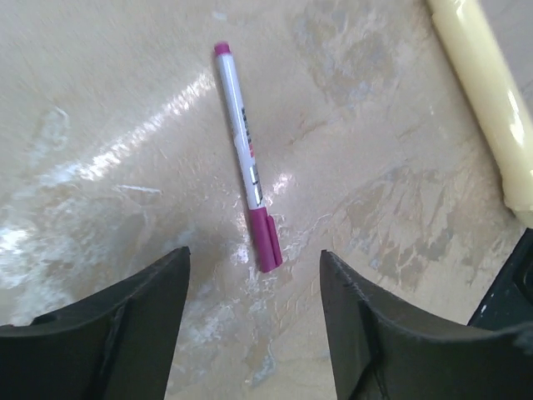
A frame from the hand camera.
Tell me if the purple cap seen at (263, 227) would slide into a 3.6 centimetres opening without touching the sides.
Yes
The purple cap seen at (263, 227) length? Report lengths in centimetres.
4.0 centimetres
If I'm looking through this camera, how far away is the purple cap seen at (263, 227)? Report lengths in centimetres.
20.3 centimetres
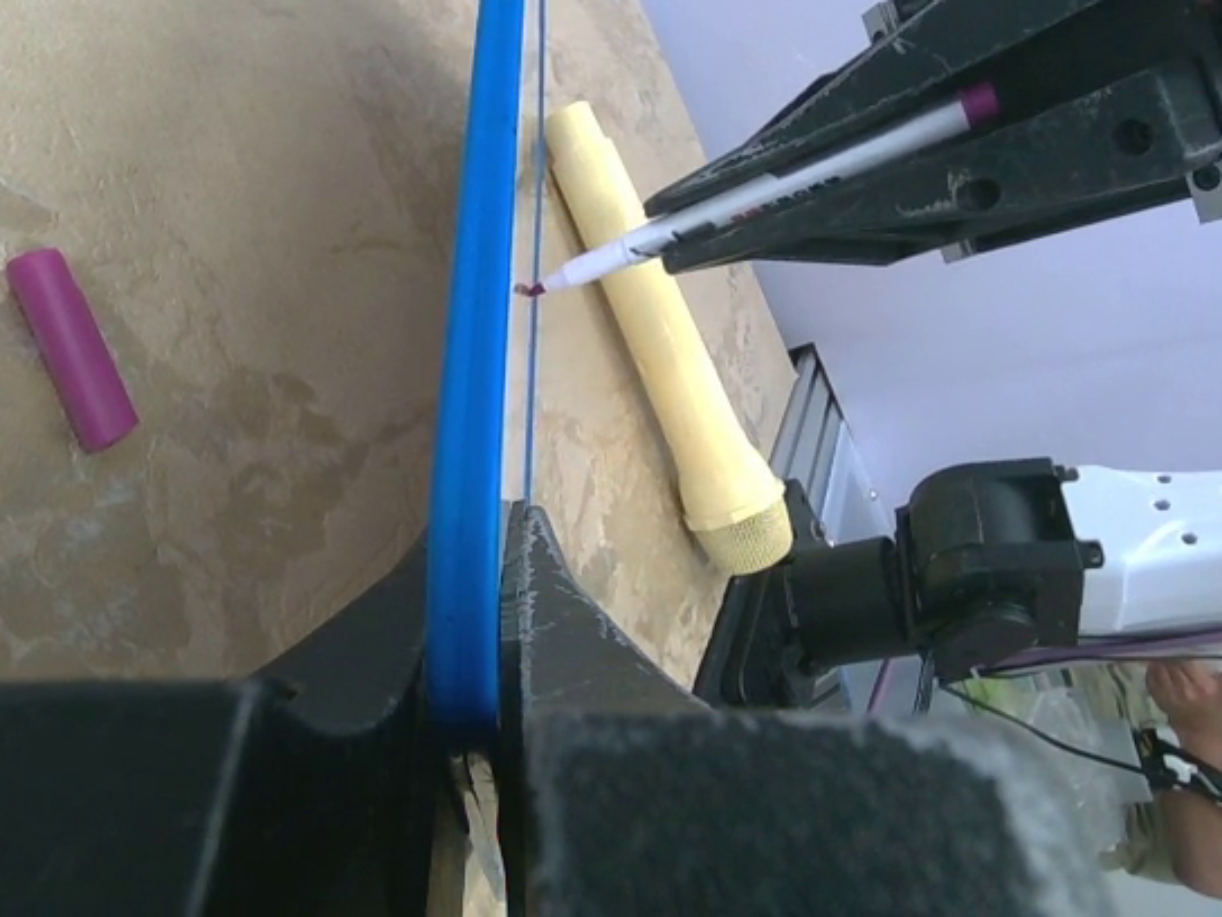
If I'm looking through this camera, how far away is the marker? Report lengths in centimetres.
20.9 centimetres
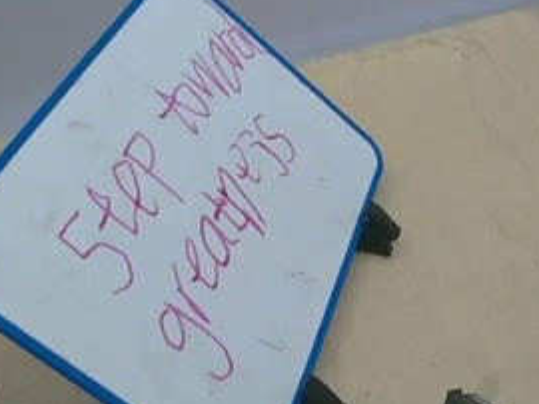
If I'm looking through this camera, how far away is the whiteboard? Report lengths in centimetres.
42.7 centimetres
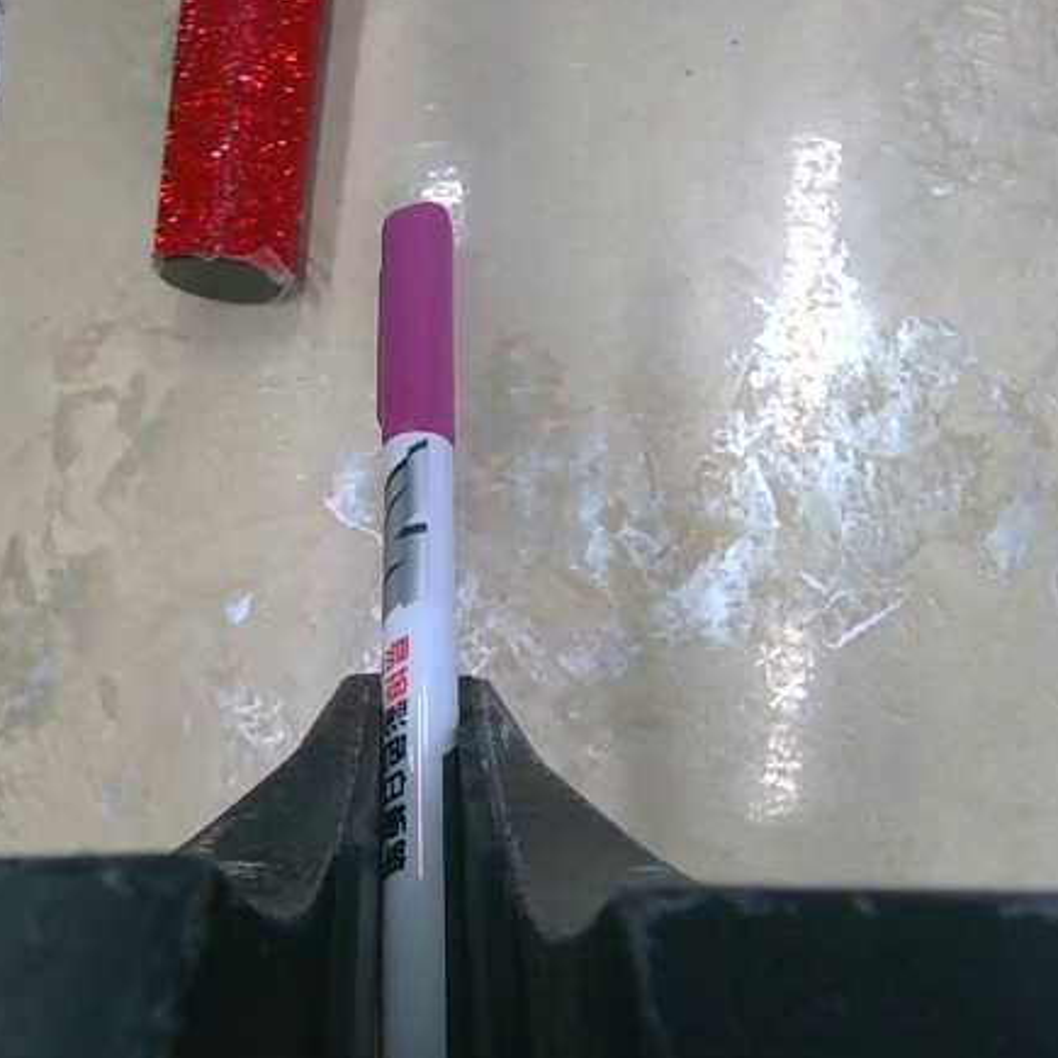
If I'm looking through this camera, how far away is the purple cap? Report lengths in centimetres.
14.0 centimetres
